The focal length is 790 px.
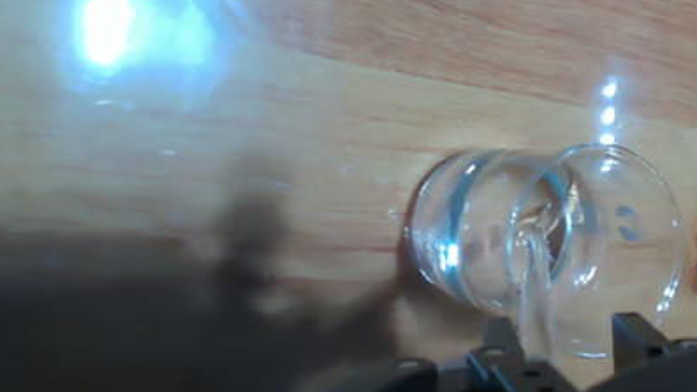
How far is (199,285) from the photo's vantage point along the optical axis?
1.147 ft

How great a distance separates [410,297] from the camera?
0.38 meters

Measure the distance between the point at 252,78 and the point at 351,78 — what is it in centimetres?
4.5

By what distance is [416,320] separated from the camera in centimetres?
38.3

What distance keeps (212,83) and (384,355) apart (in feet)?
0.49

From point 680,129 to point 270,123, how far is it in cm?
22.7

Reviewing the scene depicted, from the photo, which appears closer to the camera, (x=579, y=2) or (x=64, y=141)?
(x=64, y=141)

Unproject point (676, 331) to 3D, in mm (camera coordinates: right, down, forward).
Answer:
(182, 75, 432)

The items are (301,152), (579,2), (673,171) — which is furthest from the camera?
(673,171)

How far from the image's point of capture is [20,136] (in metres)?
0.32

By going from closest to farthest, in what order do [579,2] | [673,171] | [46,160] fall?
[46,160] < [579,2] < [673,171]

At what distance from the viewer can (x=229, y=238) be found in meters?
0.35

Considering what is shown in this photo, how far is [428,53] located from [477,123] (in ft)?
0.14

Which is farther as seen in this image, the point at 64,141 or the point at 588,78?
the point at 588,78

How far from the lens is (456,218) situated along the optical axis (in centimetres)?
34.7

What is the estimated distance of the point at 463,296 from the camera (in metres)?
0.37

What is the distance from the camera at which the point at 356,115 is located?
364 millimetres

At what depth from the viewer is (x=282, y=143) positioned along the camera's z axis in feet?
1.16

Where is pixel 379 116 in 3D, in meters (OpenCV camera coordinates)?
(0.014, -0.037, 0.367)

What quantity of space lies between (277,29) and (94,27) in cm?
7.3

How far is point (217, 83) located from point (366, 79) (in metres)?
0.07

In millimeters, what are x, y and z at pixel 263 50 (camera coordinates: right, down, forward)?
(-37, -63, 348)

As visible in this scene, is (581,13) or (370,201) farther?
(581,13)
